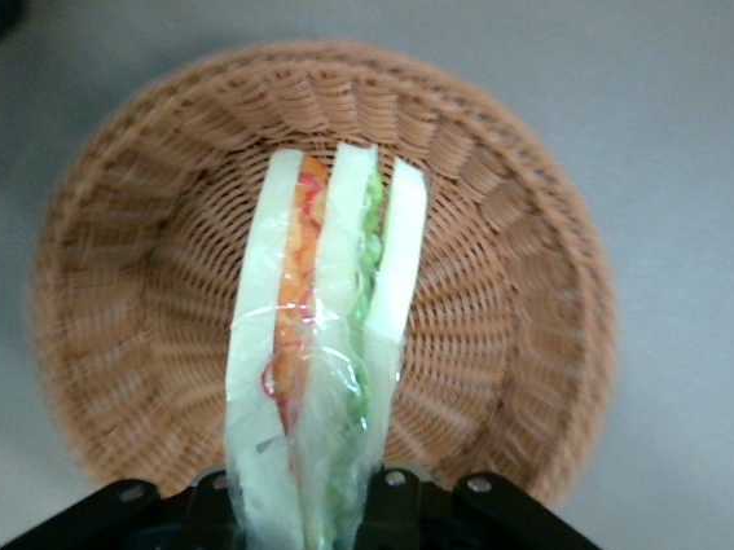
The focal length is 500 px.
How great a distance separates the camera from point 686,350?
28.9cm

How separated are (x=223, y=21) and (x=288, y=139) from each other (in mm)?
75

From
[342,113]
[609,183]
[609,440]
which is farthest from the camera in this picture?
[609,440]

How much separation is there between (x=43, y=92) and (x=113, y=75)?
44 millimetres

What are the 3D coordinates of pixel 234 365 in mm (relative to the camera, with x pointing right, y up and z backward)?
(-30, -20, -114)

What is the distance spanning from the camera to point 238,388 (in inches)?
4.44

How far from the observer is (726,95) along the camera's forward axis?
25.8cm

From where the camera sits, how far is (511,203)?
245mm

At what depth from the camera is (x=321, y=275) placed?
0.12 meters

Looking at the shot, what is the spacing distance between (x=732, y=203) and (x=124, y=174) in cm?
32.1

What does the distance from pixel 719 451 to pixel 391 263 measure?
29.4 cm

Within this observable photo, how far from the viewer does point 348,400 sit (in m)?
0.11

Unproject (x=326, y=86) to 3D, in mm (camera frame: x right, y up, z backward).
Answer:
(-18, 87, -231)

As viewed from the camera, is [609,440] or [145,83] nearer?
[145,83]

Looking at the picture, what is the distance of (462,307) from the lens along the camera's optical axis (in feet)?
0.93

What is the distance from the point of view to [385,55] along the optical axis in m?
0.22

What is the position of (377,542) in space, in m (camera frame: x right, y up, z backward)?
(0.002, -0.046, -0.087)

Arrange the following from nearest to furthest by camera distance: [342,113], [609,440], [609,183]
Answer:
[342,113] → [609,183] → [609,440]

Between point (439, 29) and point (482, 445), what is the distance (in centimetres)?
23.6

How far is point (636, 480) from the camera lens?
31.1cm

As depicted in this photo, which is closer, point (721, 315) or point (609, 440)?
point (721, 315)

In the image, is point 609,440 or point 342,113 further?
point 609,440

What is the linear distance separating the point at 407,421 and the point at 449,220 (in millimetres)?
125
